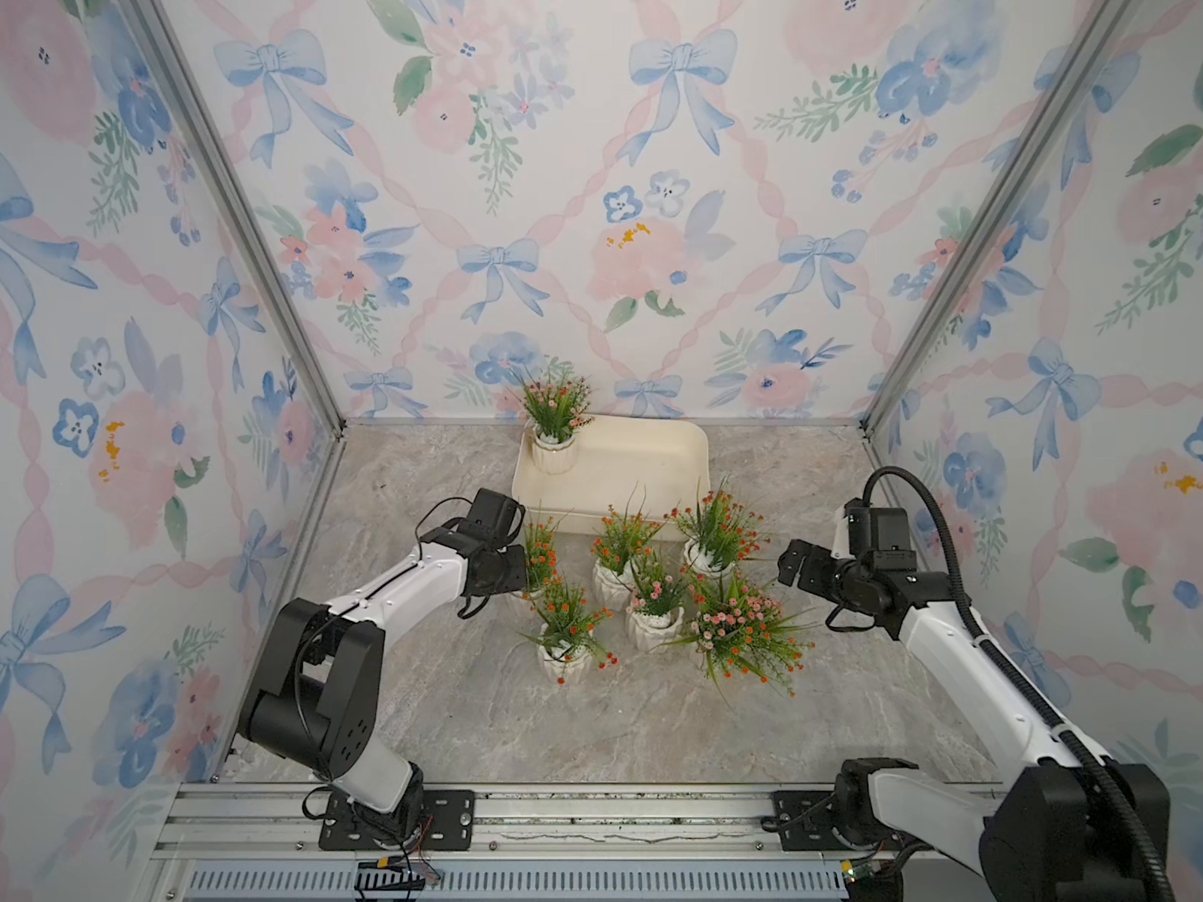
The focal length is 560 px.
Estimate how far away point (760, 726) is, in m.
0.843
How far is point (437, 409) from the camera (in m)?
1.249
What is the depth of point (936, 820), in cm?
54.8
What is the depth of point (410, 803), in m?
0.665
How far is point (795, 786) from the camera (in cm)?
79.5
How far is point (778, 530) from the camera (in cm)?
105.9
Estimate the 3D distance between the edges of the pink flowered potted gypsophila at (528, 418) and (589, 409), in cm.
11.9
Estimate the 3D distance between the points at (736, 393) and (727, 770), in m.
0.750
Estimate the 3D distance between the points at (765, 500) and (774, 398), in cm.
25.9
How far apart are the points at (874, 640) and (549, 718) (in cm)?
54.6
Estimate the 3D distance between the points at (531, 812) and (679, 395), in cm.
83.7
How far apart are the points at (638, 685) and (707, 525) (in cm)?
27.6
